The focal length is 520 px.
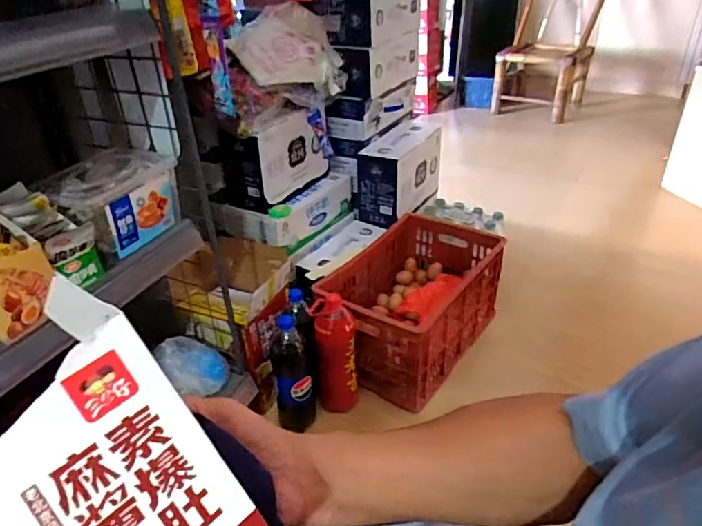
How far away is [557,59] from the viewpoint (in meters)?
2.164

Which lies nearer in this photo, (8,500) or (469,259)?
(8,500)

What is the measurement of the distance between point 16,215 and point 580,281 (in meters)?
1.394

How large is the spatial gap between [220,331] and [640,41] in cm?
211.1

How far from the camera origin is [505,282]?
150.5 centimetres

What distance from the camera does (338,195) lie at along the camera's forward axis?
1494 mm

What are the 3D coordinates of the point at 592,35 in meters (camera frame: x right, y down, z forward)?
(0.961, -0.911, 2.147)

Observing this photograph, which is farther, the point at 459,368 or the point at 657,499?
the point at 459,368

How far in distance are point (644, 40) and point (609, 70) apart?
157 millimetres

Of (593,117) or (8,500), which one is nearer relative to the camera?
(8,500)

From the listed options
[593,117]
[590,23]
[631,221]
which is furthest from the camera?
[593,117]

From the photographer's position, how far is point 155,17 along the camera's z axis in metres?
0.732

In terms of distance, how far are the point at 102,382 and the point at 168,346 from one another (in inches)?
34.87

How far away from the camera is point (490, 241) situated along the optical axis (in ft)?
4.604

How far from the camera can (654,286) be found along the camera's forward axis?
4.871 ft

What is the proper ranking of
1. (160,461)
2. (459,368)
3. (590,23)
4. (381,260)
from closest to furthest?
1. (160,461)
2. (459,368)
3. (381,260)
4. (590,23)

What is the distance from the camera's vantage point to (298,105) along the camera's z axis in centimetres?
125.0

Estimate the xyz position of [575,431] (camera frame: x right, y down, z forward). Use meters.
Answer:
(0.155, 0.117, 0.371)

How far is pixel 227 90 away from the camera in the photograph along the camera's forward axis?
0.804 metres

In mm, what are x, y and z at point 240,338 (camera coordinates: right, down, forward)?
(-243, 166, 1112)

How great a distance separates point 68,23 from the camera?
2.151 ft

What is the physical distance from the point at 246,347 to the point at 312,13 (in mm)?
780

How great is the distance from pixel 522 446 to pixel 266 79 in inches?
41.13
